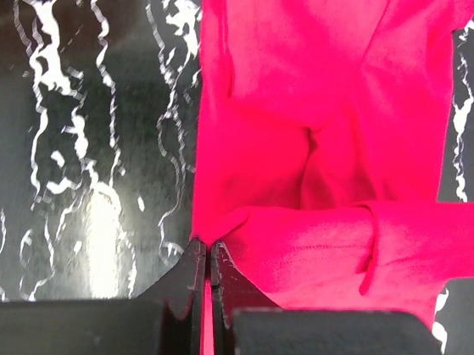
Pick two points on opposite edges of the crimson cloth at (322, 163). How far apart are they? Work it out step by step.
Actual size: about 18.8 cm
Opposite edges: (197, 163), (441, 163)
Size in pixels = 441 - 197 = 244 px
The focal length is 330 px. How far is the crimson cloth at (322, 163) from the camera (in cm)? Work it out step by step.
Distance = focal length * actual size / size in pixels = 330 * 18.8 / 244 = 25.4 cm
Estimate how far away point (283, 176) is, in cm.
24.3
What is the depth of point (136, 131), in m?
0.247
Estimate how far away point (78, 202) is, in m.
0.250
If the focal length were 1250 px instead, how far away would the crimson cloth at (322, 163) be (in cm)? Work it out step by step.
Distance = focal length * actual size / size in pixels = 1250 * 18.8 / 244 = 96.3 cm
